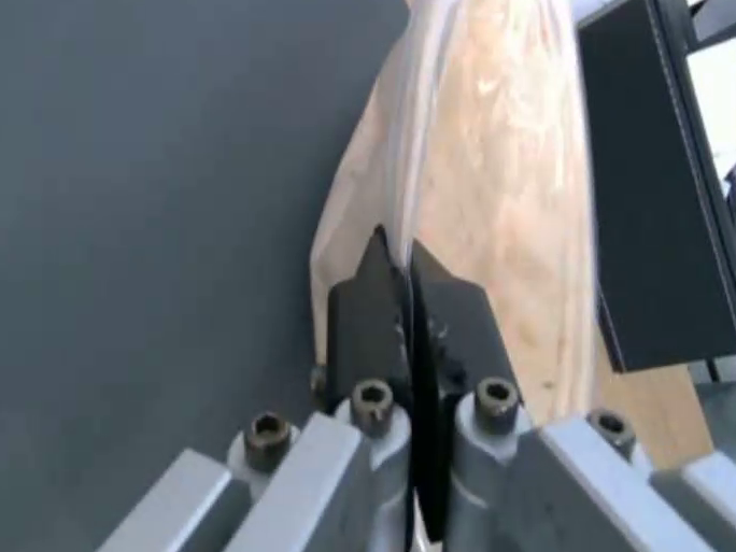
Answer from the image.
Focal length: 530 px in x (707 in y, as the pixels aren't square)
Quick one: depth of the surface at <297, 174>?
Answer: 8.3 in.
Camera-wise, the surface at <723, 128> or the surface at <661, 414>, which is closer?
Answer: The surface at <723, 128>.
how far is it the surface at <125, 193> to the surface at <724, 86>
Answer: 16.4 in.
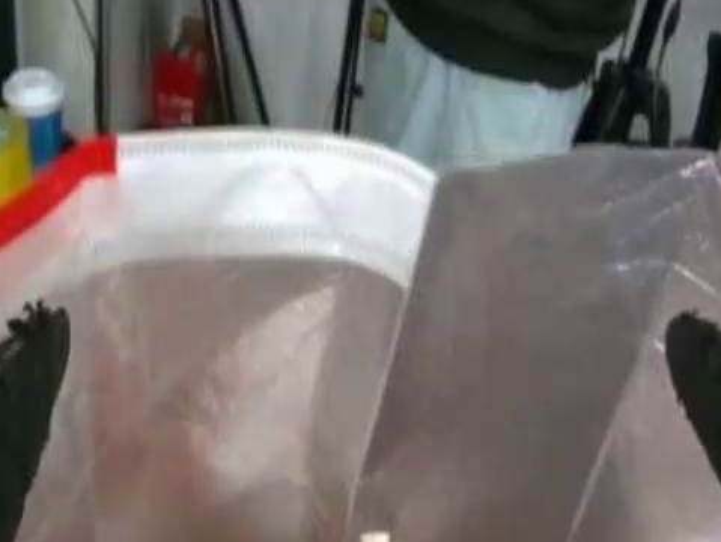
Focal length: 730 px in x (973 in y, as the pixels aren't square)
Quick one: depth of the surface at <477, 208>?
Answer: 9.3 in.
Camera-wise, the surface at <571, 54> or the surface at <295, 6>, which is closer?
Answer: The surface at <571, 54>.
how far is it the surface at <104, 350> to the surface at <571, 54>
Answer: 31.7 in.
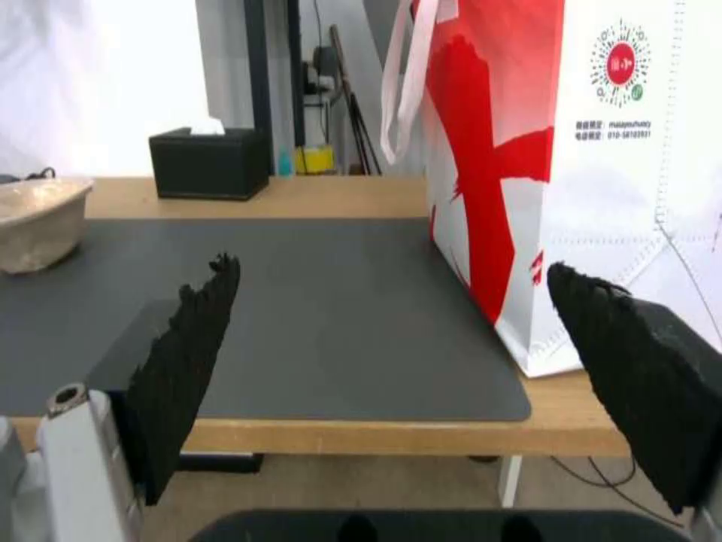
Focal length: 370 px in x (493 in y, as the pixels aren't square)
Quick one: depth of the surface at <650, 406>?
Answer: 3.3 in.
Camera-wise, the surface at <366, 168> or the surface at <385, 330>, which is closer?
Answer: The surface at <385, 330>.
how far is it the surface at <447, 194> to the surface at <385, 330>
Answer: 4.9 in.
